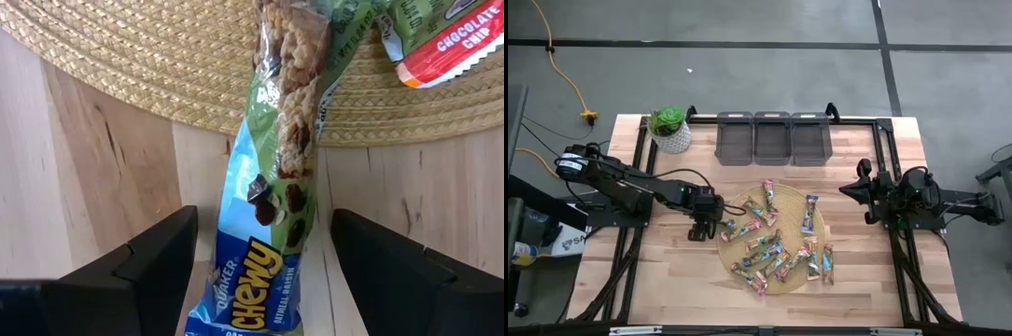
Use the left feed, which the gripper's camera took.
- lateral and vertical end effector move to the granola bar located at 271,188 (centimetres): 0.3 left and 2.1 up
